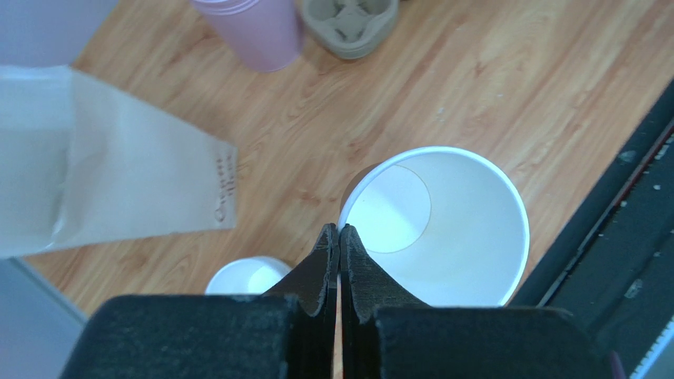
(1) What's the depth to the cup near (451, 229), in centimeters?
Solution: Around 19.7 cm
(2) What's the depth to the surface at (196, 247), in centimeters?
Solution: Around 47.3 cm
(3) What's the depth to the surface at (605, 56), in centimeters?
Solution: Around 44.0 cm
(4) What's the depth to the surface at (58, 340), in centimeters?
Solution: Around 48.5 cm
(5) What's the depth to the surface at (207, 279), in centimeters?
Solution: Around 46.8 cm
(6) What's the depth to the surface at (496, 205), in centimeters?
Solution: Around 16.7 cm
